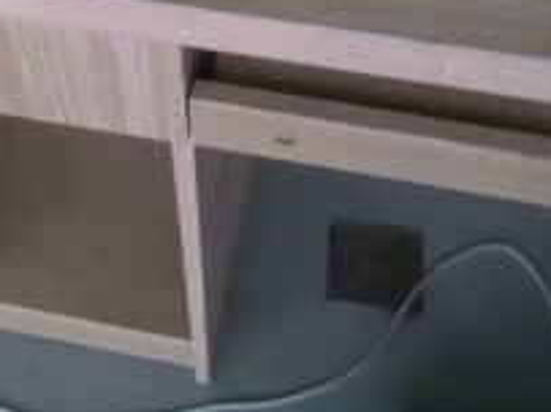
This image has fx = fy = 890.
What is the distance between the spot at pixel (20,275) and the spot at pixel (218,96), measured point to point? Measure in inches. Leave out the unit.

20.2

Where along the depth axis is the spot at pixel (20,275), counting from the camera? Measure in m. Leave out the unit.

0.904

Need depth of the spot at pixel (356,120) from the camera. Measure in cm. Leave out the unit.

47.5

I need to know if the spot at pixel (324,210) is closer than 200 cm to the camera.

Yes.

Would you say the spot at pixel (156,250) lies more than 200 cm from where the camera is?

No.

